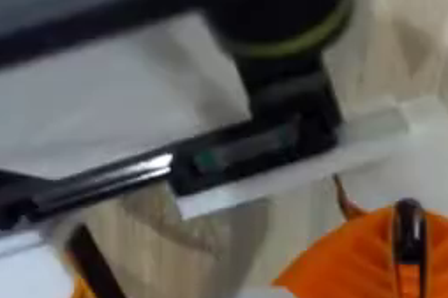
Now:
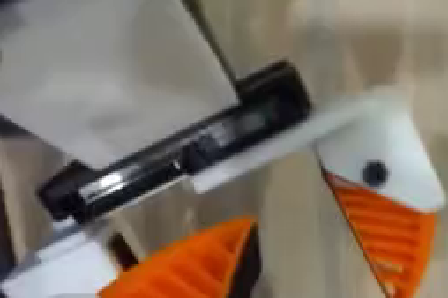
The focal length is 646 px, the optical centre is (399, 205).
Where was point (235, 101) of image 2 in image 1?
[246, 113]
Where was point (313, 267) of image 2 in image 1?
[293, 241]
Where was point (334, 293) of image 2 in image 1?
hidden
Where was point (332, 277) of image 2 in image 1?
hidden
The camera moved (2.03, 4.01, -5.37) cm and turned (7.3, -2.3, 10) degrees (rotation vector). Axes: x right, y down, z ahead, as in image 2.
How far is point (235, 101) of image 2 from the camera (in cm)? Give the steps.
In image 1: (246, 113)
Lens distortion: small
With the camera's turn undone = (246, 113) rotated by (-7.3, 2.3, -10) degrees = (268, 221)
Disparity in y = 221 − 101 = 120 px
Pixels from centre = 221 − 205 = 16 px
Depth = (focal length × move down − pixels from centre × move ahead) ÷ disparity = (646 × 4.01 − 16 × (-5.37)) ÷ 120 = (2590.46 − (-85.92)) ÷ 120 = 2676.38 ÷ 120 = 22.3 cm
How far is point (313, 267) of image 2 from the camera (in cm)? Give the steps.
In image 1: (293, 241)
Lens distortion: small
With the camera's turn undone = (293, 241) rotated by (-7.3, 2.3, -10) degrees = (333, 340)
Disparity in y = 340 − 267 = 73 px
Pixels from centre = 340 − 205 = 135 px
Depth = (focal length × move down − pixels from centre × move ahead) ÷ disparity = (646 × 4.01 − 135 × (-5.37)) ÷ 73 = (2590.46 − (-724.95)) ÷ 73 = 3315.41 ÷ 73 = 45.4 cm
